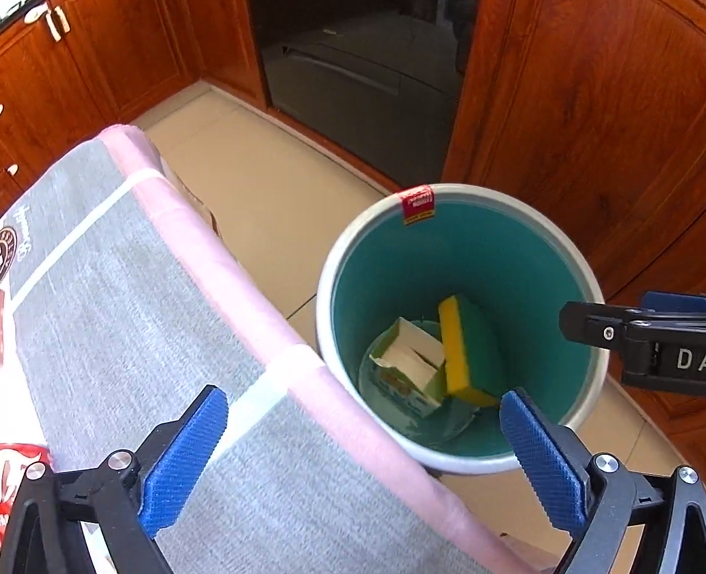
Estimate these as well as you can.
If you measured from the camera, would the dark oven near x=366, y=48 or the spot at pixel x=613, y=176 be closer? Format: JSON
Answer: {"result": "spot at pixel x=613, y=176"}
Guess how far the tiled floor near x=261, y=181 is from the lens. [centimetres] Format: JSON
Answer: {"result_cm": 89.2}
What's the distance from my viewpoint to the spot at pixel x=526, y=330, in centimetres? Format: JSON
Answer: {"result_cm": 33.8}
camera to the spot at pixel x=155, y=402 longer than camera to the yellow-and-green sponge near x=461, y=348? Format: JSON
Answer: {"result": false}
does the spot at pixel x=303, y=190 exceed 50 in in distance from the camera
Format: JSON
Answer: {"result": false}
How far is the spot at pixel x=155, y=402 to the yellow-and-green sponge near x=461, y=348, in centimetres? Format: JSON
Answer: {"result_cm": 28.5}
